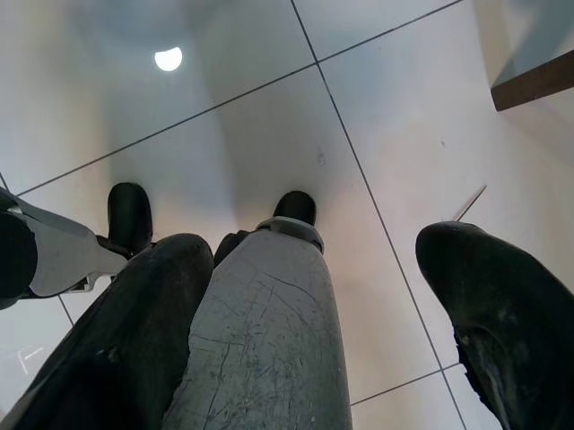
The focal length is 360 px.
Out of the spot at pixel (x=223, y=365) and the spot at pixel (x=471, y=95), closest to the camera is the spot at pixel (x=223, y=365).
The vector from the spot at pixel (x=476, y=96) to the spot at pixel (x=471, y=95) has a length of 1.0 cm.
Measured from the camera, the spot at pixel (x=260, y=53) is 60.1 cm away.
